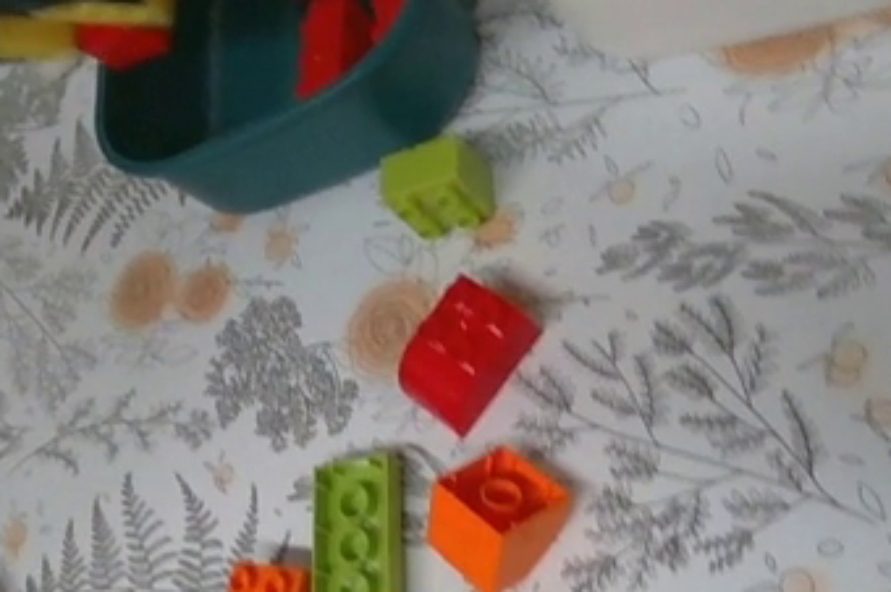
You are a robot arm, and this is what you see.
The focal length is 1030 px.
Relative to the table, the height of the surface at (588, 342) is 0 cm.
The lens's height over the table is 31 cm.
